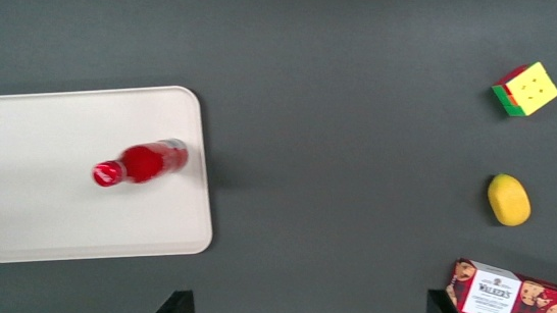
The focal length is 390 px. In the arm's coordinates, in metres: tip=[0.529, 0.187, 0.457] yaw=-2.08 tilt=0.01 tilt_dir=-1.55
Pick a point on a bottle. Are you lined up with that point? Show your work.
Bottle: at (141, 162)
Going straight down, the gripper lands at: (324, 159)
Gap right in the image ≈ -0.222 m
Gap up in the image ≈ 0.019 m
Image right, in the arm's axes = (cos(yaw), sin(yaw)) = (cos(-2.08), sin(-2.08)) = (-0.487, -0.873)
Image up, in the arm's axes = (-sin(yaw), cos(yaw)) = (0.873, -0.487)
Move = gap right × image right + gap up × image up = -0.222 × (-0.487, -0.873) + 0.019 × (0.873, -0.487) = (0.125, 0.185) m
New position = tip + move = (0.529, 0.187) + (0.125, 0.185) = (0.654, 0.372) m
Length of the move = √(0.125² + 0.185²) = 0.223 m
Lined up (within 0.02 m)? 0.223 ≥ 0.02, so no
